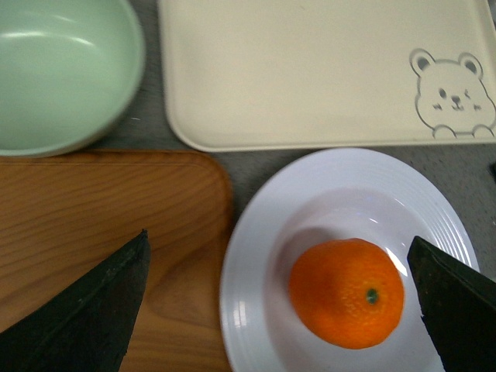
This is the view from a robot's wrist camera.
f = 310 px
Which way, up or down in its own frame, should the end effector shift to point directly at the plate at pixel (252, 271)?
down
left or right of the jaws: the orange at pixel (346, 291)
right
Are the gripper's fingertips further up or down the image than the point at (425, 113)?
down
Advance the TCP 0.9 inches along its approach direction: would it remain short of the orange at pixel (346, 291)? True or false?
true
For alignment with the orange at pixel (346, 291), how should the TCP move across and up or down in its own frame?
right by 4.7 centimeters; down by 7.4 centimeters
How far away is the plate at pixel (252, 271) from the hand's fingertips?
around 11.4 centimeters
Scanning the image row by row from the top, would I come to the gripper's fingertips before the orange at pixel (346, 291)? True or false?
true
